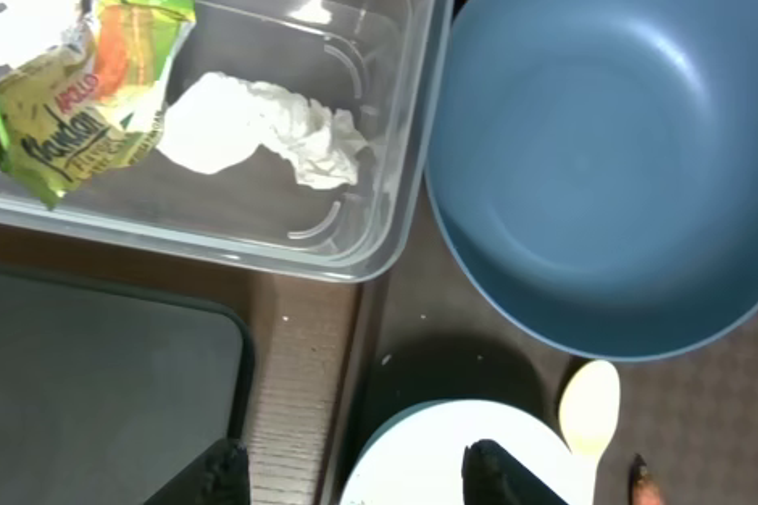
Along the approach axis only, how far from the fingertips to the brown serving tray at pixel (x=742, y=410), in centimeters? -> 17.3
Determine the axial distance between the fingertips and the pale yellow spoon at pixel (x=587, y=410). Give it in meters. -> 0.158
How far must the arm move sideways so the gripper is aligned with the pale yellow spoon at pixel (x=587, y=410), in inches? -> 5.1 right
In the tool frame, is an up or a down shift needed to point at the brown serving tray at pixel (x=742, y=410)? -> down
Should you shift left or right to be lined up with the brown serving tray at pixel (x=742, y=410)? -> right
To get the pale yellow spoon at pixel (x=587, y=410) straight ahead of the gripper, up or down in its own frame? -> down
